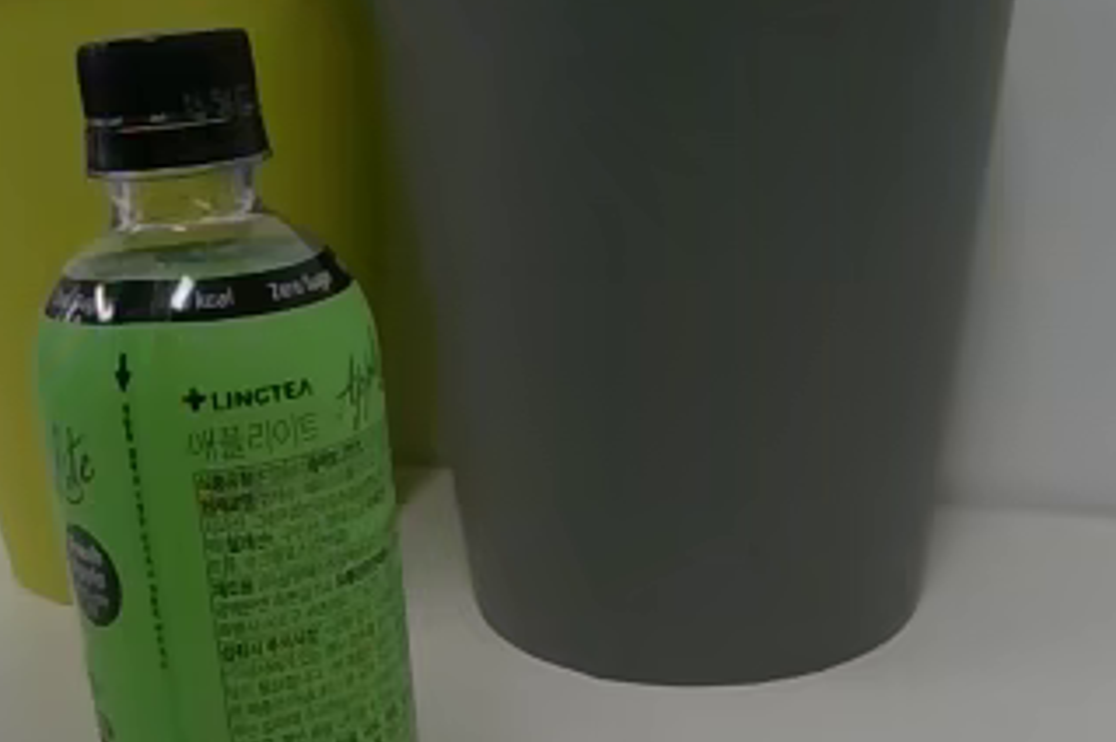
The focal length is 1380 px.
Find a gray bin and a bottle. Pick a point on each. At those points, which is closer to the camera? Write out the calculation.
Gray bin: pixel (694, 260), depth ≈ 37.3 cm
Bottle: pixel (218, 439), depth ≈ 22.7 cm
Compare the depths: 22.7 < 37.3
Closer: bottle
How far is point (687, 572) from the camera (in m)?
0.414
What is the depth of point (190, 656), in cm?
24.1
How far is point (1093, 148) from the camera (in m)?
0.486
